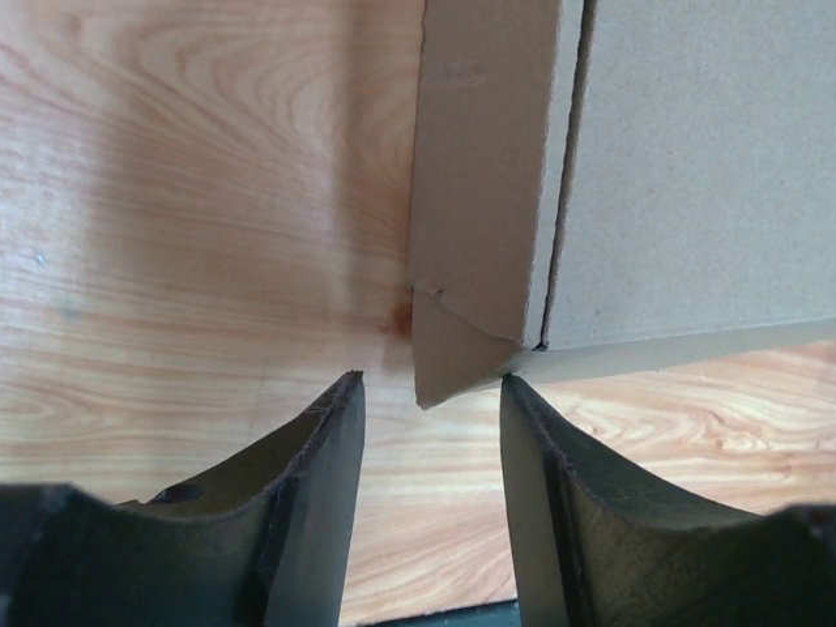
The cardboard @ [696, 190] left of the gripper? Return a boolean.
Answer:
false
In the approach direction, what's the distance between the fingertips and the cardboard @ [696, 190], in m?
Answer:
0.020 m from the fingertips.
